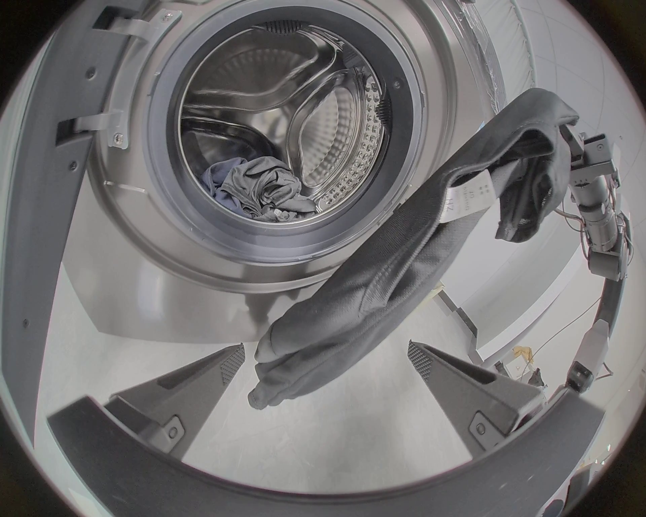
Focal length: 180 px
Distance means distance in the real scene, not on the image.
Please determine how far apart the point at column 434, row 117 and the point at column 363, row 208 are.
182 millimetres

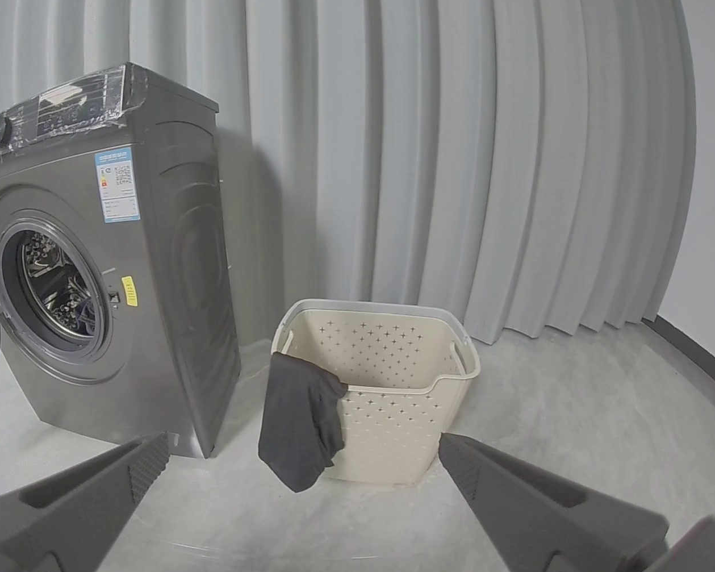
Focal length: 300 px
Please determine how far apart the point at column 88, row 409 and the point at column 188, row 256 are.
495 millimetres

